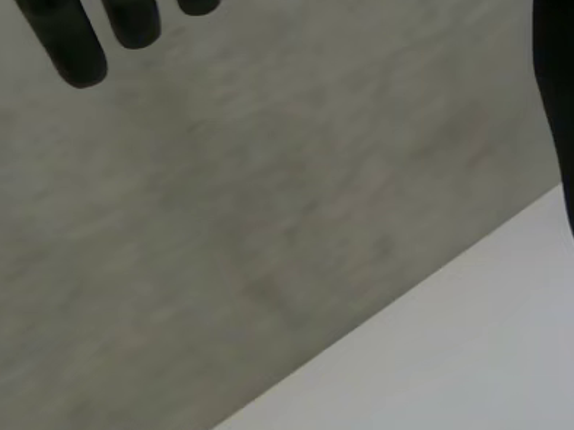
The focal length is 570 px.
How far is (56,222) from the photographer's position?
0.60 m

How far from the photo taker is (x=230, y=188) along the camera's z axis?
0.69 meters

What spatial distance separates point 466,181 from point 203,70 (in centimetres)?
42.0

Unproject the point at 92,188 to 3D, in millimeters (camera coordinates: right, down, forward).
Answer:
(-208, -28, 619)

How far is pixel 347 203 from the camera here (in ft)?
2.48

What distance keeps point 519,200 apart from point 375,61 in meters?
0.33

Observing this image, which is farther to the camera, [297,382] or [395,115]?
[395,115]

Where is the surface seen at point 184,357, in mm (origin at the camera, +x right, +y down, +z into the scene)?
(-116, 162, 651)

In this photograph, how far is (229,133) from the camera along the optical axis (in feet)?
2.26

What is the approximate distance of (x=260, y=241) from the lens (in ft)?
2.29

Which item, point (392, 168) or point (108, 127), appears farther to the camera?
point (392, 168)

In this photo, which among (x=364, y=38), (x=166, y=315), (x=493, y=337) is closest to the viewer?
(x=493, y=337)

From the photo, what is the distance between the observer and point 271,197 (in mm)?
708

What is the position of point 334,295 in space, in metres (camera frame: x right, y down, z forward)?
(0.061, 0.103, 0.738)

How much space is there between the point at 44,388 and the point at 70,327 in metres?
0.07

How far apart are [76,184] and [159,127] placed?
11.1cm

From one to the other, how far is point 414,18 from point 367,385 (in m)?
0.53

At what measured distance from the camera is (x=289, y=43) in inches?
28.74

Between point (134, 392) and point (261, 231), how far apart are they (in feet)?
0.76

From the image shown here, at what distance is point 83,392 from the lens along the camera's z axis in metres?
0.60

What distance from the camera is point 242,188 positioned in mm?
693

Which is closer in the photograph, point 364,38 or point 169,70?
point 169,70

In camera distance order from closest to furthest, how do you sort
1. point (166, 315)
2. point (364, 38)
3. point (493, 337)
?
1. point (493, 337)
2. point (166, 315)
3. point (364, 38)
